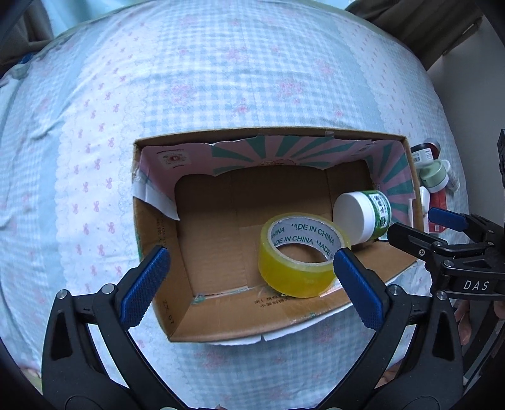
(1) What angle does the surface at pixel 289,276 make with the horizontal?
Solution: 45°
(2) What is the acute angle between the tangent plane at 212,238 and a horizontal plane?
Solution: 2°
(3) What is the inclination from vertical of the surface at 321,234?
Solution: 27°
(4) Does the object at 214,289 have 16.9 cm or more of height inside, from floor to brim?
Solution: no
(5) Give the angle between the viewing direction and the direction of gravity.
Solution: 10°
